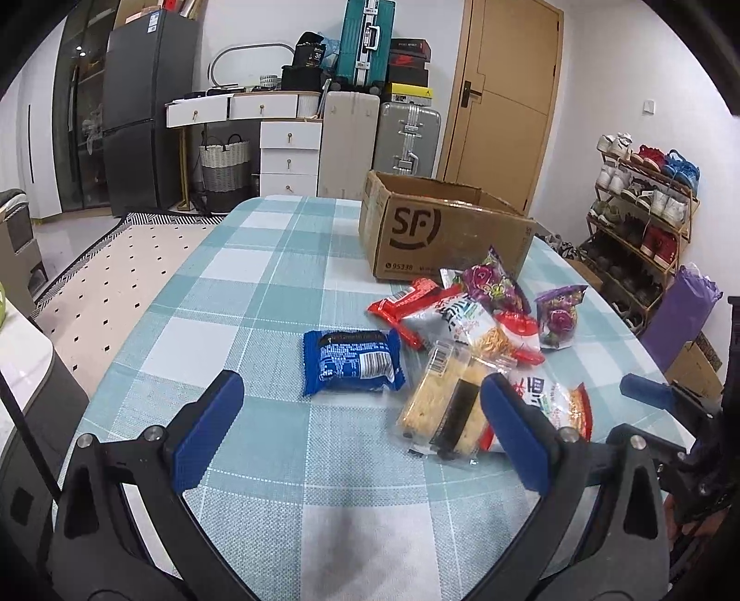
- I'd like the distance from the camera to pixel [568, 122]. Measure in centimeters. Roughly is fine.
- 215 cm
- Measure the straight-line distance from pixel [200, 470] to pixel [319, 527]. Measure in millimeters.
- 141 mm
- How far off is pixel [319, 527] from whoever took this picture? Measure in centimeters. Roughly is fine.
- 15 cm
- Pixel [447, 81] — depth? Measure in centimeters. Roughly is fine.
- 221 cm
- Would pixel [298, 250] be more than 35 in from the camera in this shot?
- no
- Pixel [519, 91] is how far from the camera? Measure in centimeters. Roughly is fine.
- 221 cm
